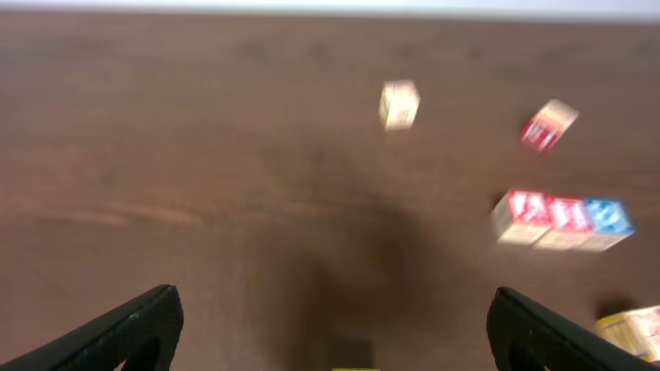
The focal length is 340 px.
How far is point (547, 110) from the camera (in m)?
0.33
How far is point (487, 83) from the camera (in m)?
0.40
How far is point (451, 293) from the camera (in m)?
0.25
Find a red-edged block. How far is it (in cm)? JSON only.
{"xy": [571, 231], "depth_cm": 25.4}
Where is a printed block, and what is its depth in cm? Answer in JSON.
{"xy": [613, 226], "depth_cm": 25.4}
